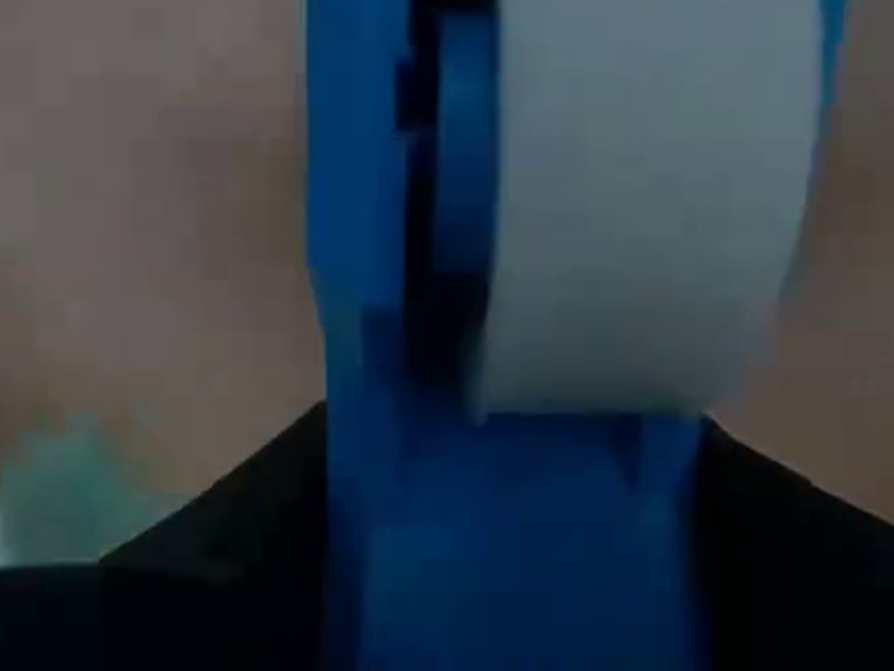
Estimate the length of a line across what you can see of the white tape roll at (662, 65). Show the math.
Physical size ≈ 2.5 cm
Edge pixels: (500, 170), (805, 184)
Size in pixels = √((805 - 500)² + (184 - 170)²) = 305 px
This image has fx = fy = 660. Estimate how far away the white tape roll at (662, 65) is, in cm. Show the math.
Distance = focal length × physical size / size in pixels = 660 × 2.5 / 305 = 5.4 cm
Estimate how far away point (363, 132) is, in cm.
5.6
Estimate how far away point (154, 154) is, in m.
0.125
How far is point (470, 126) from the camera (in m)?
0.056
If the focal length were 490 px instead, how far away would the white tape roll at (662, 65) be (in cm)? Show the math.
Distance = focal length × physical size / size in pixels = 490 × 2.5 / 305 = 4.0 cm
